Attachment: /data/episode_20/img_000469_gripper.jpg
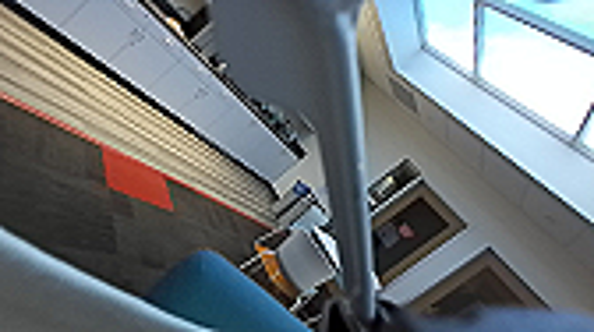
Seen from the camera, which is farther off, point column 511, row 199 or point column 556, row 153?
Probably point column 511, row 199.
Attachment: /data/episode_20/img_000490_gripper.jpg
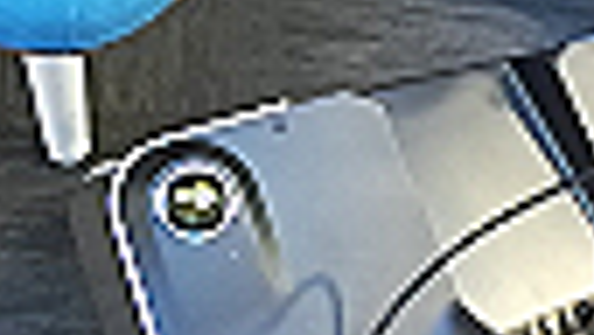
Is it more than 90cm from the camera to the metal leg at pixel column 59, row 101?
no
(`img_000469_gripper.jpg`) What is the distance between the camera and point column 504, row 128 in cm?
It's about 415cm away.
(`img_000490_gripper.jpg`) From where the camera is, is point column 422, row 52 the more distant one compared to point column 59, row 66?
yes
